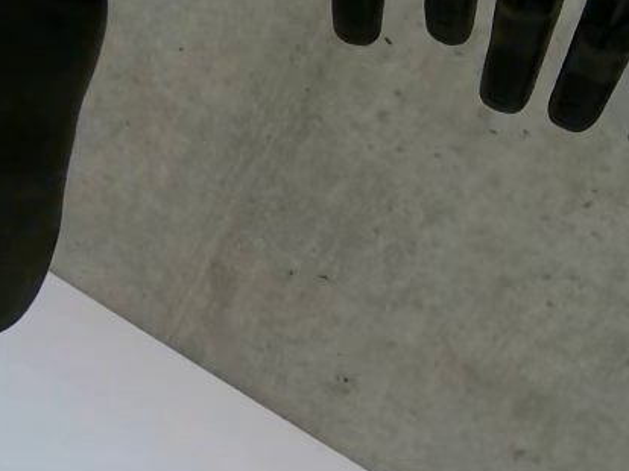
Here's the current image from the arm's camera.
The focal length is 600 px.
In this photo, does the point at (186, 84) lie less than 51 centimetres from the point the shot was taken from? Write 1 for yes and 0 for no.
0
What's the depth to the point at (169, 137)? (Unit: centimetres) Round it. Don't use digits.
Seventy centimetres
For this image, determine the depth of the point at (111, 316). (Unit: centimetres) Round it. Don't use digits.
Seventy centimetres
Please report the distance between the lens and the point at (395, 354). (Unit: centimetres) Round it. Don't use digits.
Sixty-five centimetres
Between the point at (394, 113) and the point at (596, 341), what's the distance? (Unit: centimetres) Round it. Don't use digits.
Thirty-one centimetres
